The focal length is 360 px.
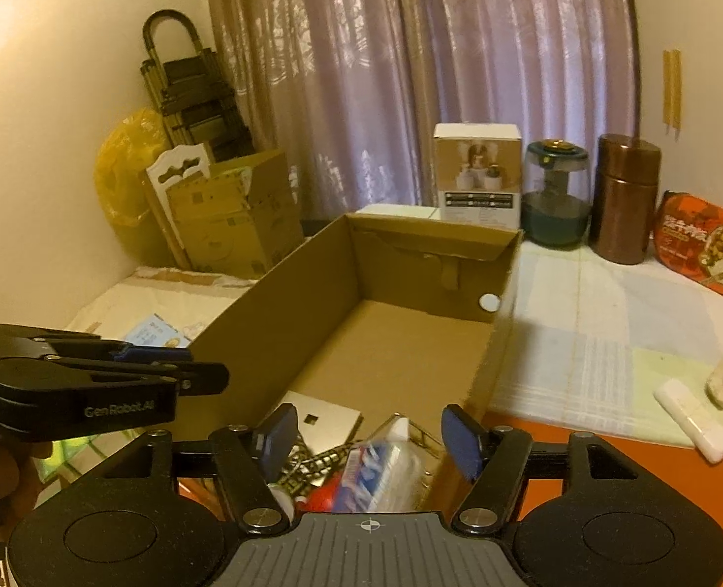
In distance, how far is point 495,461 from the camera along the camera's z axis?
7.4 cm

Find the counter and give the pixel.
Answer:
(591, 337)

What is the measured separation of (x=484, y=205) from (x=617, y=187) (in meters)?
0.22

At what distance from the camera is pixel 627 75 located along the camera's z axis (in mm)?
872

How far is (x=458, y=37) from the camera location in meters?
1.09

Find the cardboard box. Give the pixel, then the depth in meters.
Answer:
[410,347], 0.409 meters

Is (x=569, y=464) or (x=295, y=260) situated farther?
(x=295, y=260)

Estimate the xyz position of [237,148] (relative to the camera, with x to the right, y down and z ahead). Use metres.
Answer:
(-0.647, -0.772, 1.761)

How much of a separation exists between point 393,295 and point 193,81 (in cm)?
169.8

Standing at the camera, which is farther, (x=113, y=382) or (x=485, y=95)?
(x=485, y=95)

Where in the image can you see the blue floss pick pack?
[378, 475]

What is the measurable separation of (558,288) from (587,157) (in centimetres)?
21.6

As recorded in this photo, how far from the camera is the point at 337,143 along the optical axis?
1.60m

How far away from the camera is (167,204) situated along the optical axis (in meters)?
1.21

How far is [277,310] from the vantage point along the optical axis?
14.14 inches

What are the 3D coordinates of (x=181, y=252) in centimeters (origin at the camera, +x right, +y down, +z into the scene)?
(-69.8, -16.9, 130.7)

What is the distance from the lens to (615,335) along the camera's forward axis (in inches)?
14.33

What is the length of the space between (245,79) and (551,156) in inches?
66.49

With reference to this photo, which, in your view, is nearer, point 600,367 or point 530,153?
point 600,367

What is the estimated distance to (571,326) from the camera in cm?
39.2
